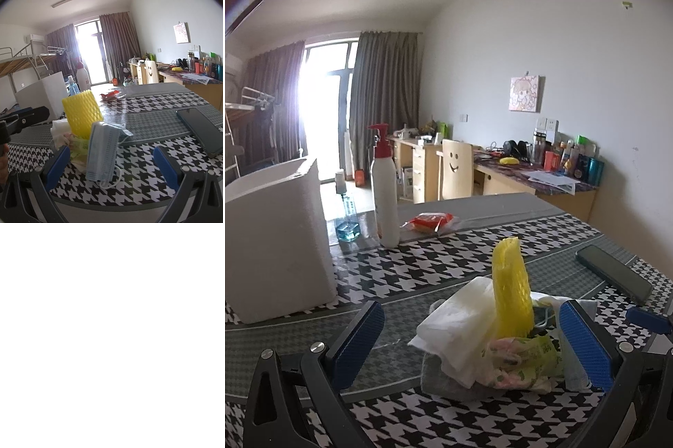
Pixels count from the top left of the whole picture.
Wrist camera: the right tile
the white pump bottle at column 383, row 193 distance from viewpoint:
308 mm
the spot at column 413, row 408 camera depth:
128 mm
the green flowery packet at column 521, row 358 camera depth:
136 mm
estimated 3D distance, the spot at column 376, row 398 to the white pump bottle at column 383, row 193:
266 mm
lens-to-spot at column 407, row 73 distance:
2994 mm
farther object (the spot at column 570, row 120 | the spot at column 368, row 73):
the spot at column 368, row 73
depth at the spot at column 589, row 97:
878 mm
